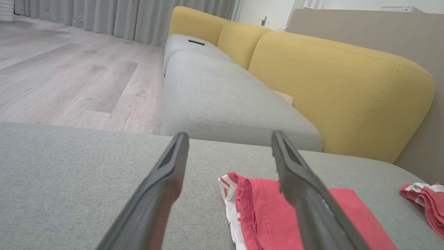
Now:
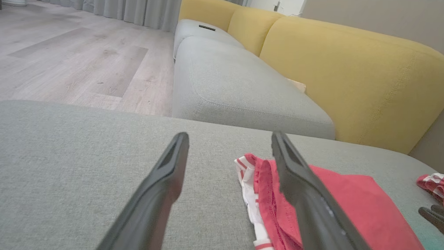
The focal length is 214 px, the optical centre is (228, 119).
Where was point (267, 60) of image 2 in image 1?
[256, 73]
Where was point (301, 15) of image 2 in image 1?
[287, 29]
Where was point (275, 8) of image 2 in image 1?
[262, 23]
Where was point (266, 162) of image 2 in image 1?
[247, 180]
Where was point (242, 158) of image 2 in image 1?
[225, 177]
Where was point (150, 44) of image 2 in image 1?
[140, 58]
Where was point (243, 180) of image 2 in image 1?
[227, 198]
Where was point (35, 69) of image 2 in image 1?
[22, 86]
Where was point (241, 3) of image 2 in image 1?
[229, 18]
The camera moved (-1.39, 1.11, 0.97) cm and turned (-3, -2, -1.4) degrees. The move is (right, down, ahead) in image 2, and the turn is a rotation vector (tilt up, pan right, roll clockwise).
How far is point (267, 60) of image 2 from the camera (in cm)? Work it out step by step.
In image 1: (256, 73)
Lens distortion: small
Without the rotation = (256, 73) rotated by (3, 2, 1.4) degrees = (265, 62)
Shift in x = 265 - 267 = -2 px, too small to triangulate
Estimated depth ≈ 152.8 cm
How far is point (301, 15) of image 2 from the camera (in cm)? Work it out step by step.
In image 1: (287, 29)
Lens distortion: small
Without the rotation = (287, 29) rotated by (3, 2, 1.4) degrees = (299, 16)
Shift in x = 299 - 301 = -2 px, too small to triangulate
Estimated depth ≈ 181.8 cm
